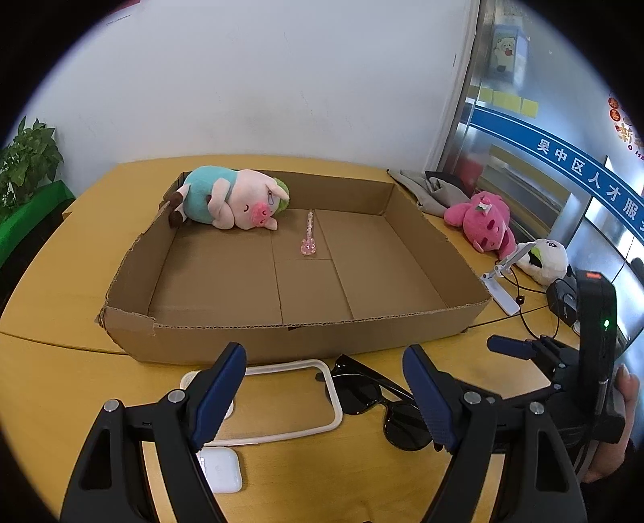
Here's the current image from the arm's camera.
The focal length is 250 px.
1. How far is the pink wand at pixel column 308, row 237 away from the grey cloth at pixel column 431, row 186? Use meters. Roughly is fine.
approx. 0.53 m
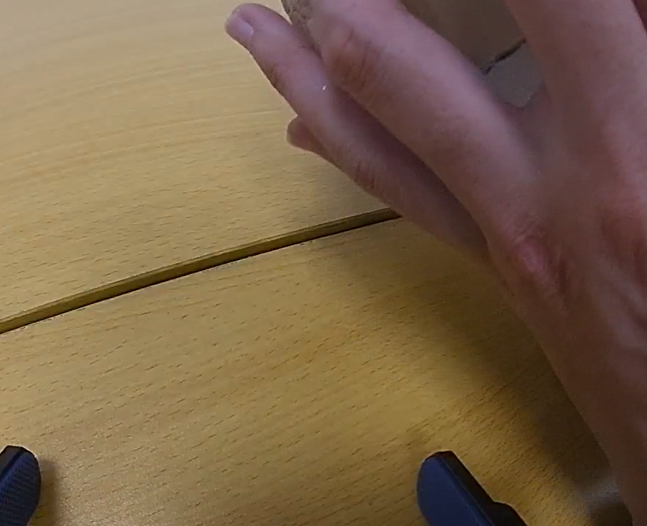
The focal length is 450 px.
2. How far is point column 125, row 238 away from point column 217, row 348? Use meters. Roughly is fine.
approx. 0.06 m
